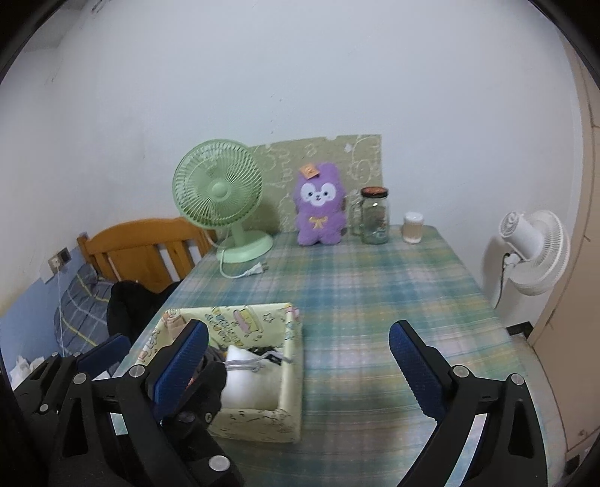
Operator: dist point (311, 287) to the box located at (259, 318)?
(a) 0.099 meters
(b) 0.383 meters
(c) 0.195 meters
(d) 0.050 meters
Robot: c
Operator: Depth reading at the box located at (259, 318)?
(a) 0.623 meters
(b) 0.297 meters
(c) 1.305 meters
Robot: b
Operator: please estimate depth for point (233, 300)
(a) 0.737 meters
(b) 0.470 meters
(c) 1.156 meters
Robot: b
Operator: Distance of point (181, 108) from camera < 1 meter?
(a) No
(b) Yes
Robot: b
